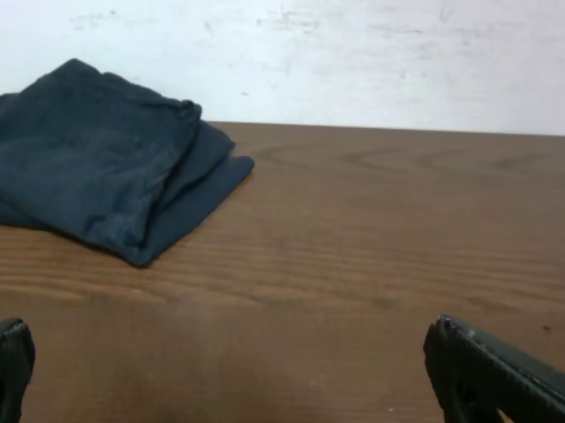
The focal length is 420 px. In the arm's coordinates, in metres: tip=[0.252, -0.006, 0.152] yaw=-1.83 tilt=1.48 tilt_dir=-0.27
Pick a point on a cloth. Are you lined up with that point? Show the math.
Cloth: at (89, 159)
Spot straight below the gripper: below the image
Error right in the image ≈ -0.122 m
Error up in the image ≈ 0.278 m
Image right, in the arm's axes = (cos(yaw), sin(yaw)) = (cos(-1.83), sin(-1.83)) = (-0.256, -0.967)
Image up, in the arm's axes = (-sin(yaw), cos(yaw)) = (0.967, -0.256)
Move = error right × image right + error up × image up = -0.122 × (-0.256, -0.967) + 0.278 × (0.967, -0.256) = (0.300, 0.047) m
Target = tip + move = (0.252, -0.006) + (0.300, 0.047) = (0.552, 0.041) m
Length of the move = √(0.300² + 0.047²) = 0.304 m
Lined up (within 0.02 m)? 0.304 ≥ 0.02, so no
